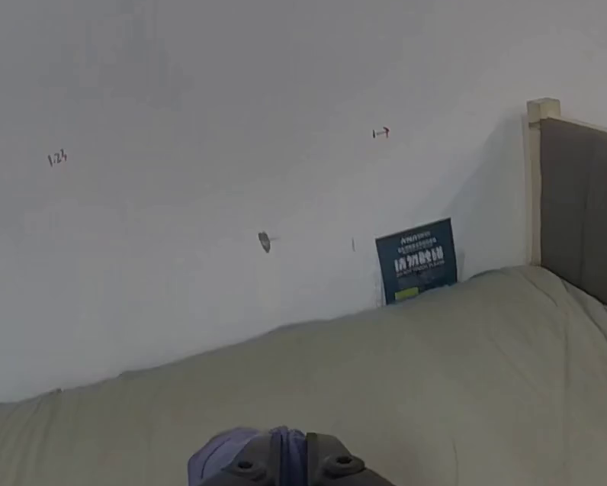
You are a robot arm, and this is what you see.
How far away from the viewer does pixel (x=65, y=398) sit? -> 799 millimetres.
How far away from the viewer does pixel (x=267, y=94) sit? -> 755 millimetres.
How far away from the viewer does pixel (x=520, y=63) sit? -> 802 millimetres.
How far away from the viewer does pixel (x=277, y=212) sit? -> 841 millimetres.
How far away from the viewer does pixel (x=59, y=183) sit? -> 741 millimetres.
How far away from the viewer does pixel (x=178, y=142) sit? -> 758 millimetres.
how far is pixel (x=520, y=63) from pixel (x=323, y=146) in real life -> 468 millimetres.
